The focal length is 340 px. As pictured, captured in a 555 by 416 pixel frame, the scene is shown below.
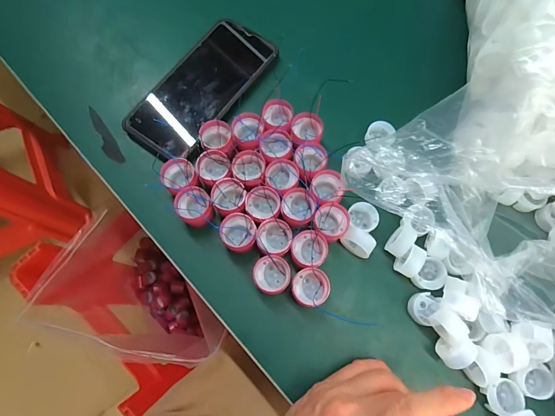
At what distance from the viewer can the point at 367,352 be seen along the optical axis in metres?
0.279

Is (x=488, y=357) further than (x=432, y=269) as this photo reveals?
No

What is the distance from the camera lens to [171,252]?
307 millimetres

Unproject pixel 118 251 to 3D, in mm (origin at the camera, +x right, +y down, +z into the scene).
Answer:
(-357, 97, 769)

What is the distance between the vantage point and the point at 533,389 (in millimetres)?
264

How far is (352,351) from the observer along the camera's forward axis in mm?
282

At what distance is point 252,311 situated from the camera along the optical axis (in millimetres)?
294

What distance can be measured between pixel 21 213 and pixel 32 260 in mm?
528

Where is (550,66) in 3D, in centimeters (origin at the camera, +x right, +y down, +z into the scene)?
(17.9, -9.3, 22.5)

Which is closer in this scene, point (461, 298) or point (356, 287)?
point (461, 298)

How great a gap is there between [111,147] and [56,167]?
88.3cm

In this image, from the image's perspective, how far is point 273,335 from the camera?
292mm

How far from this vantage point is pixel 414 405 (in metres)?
0.200

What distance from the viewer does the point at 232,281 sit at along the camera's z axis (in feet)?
0.984

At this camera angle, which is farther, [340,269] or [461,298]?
[340,269]

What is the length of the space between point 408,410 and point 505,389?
123mm

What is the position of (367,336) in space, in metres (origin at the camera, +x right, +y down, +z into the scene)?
(0.074, 0.106, 0.282)

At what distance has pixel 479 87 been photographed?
280 mm

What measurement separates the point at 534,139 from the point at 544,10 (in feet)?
0.303

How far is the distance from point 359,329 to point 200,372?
0.780 feet

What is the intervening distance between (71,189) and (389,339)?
1.115 metres
